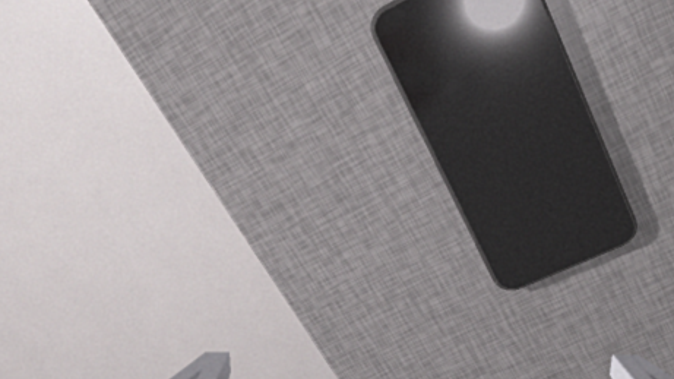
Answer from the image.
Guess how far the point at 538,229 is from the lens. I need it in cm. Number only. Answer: 27.9
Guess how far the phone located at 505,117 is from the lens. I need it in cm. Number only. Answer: 26.4
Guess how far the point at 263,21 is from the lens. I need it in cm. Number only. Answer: 26.7
